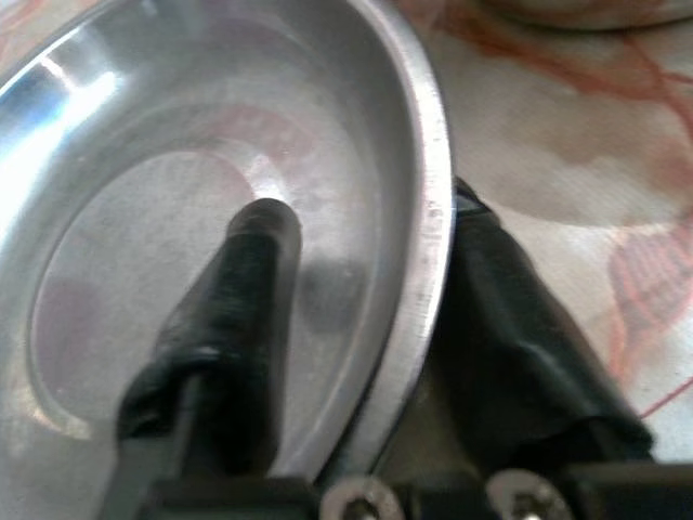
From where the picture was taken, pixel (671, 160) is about 9.2 centimetres away.
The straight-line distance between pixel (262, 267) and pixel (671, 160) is 8.9 centimetres.
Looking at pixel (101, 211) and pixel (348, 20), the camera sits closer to pixel (348, 20).
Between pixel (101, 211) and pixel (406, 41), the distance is 12.0 centimetres.
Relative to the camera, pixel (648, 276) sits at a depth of 8.4 centimetres.
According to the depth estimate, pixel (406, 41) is 8.5 centimetres from the camera.
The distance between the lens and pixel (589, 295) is 8.6 centimetres.
